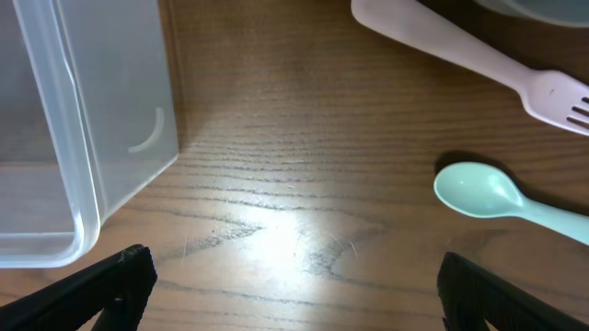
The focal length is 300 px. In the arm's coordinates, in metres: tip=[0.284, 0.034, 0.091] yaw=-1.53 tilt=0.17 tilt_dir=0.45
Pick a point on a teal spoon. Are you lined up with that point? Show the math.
Teal spoon: at (498, 195)
Going straight down, the gripper lands at: (303, 174)
Gap right in the image ≈ 0.119 m
Gap up in the image ≈ -0.007 m
Image right, in the arm's axes = (cos(yaw), sin(yaw)) = (cos(-1.53), sin(-1.53)) = (0.041, -0.999)
Image up, in the arm's axes = (-sin(yaw), cos(yaw)) = (0.999, 0.041)
Move = gap right × image right + gap up × image up = 0.119 × (0.041, -0.999) + (-0.007) × (0.999, 0.041) = (-0.002, -0.119) m
Goal = tip + move = (0.284, 0.034) + (-0.002, -0.119) = (0.282, -0.085) m
Distance to move = √((-0.002)² + (-0.119)²) = 0.119 m
Lined up (within 0.02 m)? 0.119 ≥ 0.02, so no
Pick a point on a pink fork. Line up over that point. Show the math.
Pink fork: at (469, 60)
Going straight down, the gripper lands at: (303, 174)
Gap right in the image ≈ 0.090 m
Gap up in the image ≈ 0.071 m
Image right, in the arm's axes = (cos(yaw), sin(yaw)) = (cos(-1.53), sin(-1.53)) = (0.041, -0.999)
Image up, in the arm's axes = (-sin(yaw), cos(yaw)) = (0.999, 0.041)
Move = gap right × image right + gap up × image up = 0.090 × (0.041, -0.999) + 0.071 × (0.999, 0.041) = (0.075, -0.087) m
Goal = tip + move = (0.284, 0.034) + (0.075, -0.087) = (0.359, -0.053) m
Distance to move = √(0.075² + (-0.087)²) = 0.115 m
Already lined up (within 0.02 m)? 0.115 ≥ 0.02, so no
